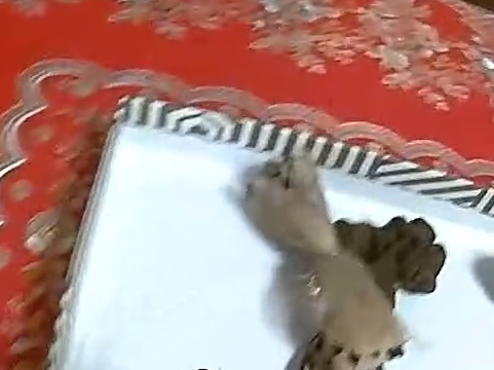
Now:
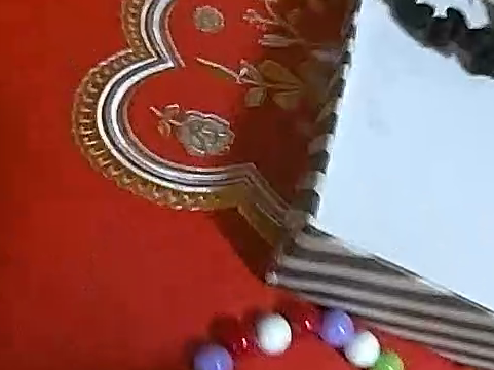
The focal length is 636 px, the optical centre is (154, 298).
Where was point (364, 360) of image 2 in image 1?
out of view
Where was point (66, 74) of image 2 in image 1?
out of view
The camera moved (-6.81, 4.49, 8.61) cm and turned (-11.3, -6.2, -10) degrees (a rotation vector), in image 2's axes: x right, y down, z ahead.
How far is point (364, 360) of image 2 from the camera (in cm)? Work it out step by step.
Same point in image 1: out of view, so can't triangulate
Depth by eye ≈ 16.2 cm
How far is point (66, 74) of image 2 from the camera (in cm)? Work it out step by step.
Same point in image 1: out of view, so can't triangulate
Depth by eye ≈ 18.8 cm
